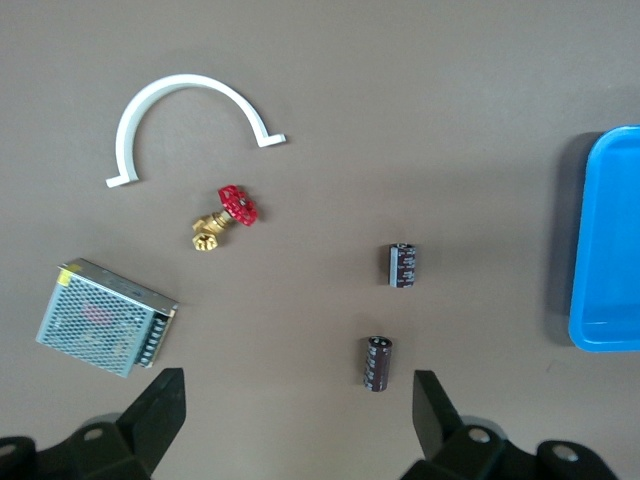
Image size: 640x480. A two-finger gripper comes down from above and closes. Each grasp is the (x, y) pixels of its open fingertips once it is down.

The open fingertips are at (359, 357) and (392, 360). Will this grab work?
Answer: Yes

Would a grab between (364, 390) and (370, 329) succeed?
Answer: Yes

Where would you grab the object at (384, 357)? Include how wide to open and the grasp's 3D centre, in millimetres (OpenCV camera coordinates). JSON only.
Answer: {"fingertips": [[356, 359], [395, 362]], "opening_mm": 49, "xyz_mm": [67, 148, 490]}

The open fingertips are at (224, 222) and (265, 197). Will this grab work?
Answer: Yes

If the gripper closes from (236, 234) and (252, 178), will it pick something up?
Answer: Yes

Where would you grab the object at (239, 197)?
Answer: [[217, 180], [261, 226]]

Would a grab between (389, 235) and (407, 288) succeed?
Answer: Yes

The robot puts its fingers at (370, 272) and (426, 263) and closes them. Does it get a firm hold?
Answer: Yes

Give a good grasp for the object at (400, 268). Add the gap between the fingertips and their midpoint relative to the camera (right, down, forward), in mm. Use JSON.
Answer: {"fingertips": [[379, 262], [418, 262]], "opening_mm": 47, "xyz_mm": [90, 22, 461]}

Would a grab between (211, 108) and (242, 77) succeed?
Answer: Yes

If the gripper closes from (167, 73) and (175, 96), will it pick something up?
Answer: Yes

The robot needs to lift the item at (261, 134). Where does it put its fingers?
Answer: [[170, 68], [179, 99]]

